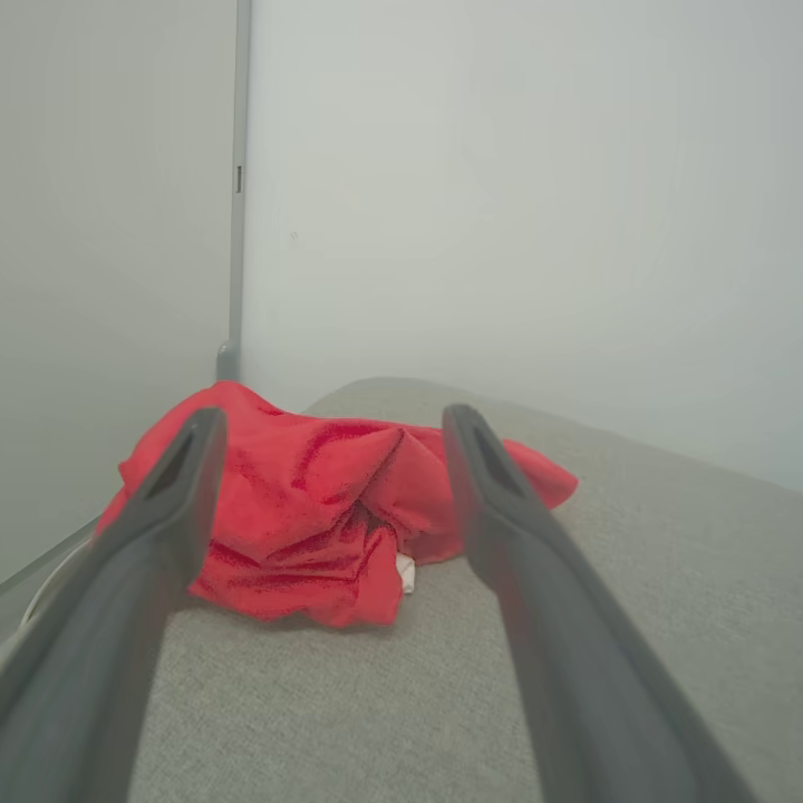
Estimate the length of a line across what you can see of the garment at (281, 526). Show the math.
Physical span ≈ 10.6 cm
Endpoints: (261, 619), (307, 416)
Span in pixels = √((307 - 261)² + (619 - 416)²) = 208 px
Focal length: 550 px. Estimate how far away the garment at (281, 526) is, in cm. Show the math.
Depth = focal length · physical span / span in pixels = 550 · 10.6 / 208 = 28.0 cm
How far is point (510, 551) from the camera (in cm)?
7.4
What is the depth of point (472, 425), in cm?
9.7
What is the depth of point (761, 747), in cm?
23.5
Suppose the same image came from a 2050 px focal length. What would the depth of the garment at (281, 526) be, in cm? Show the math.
Depth = focal length · physical span / span in pixels = 2050 · 10.6 / 208 = 104.5 cm
